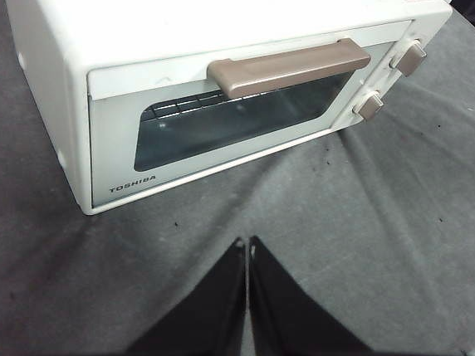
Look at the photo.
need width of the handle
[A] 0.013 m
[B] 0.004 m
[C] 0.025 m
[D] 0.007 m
C
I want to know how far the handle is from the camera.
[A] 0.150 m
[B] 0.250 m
B
